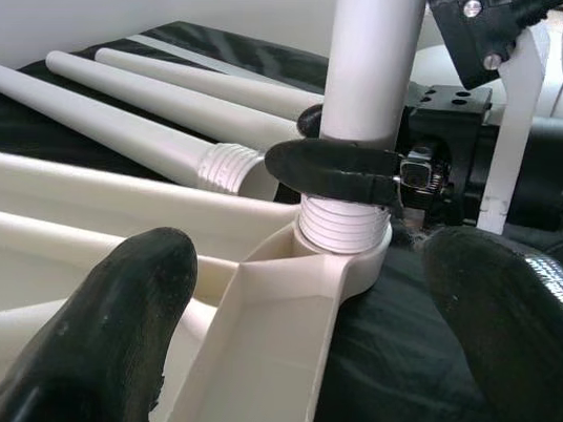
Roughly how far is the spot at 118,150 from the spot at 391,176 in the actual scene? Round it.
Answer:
About 27 cm apart.
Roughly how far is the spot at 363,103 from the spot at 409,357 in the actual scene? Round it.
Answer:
~14 cm
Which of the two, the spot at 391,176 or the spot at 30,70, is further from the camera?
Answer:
Farther: the spot at 30,70
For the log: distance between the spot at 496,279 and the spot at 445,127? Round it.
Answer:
Roughly 11 cm in a straight line.
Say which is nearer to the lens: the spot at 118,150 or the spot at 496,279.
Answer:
Should be the spot at 496,279.
